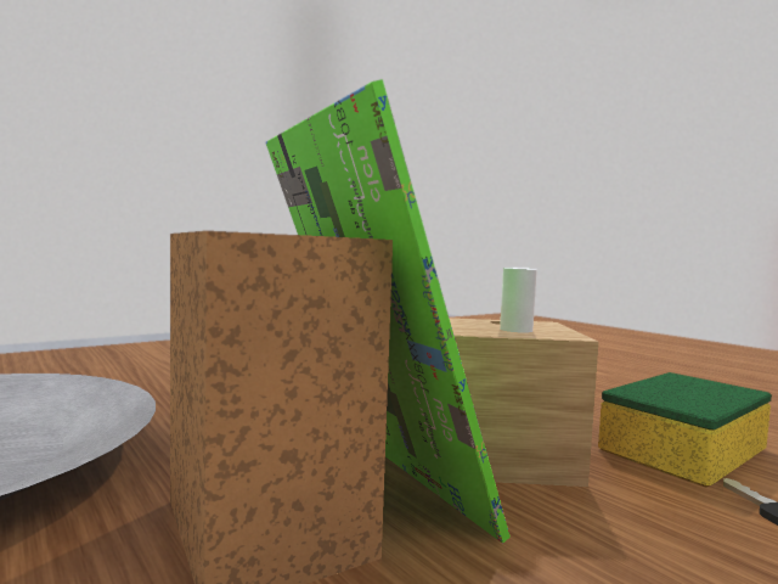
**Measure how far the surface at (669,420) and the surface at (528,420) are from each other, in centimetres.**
around 8.6 centimetres

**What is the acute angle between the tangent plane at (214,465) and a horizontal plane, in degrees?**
around 90°

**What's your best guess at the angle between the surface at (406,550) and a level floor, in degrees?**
around 0°

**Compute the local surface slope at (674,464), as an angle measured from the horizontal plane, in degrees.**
around 90°

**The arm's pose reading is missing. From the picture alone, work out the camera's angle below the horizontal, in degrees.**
around 5°

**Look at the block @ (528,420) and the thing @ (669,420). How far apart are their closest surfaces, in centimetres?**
around 2.5 centimetres

